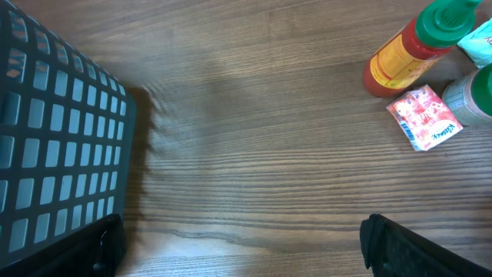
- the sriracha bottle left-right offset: Right by 0.157 metres.
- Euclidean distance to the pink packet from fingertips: 0.332 metres.
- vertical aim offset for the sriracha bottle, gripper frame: Up by 0.048 metres.
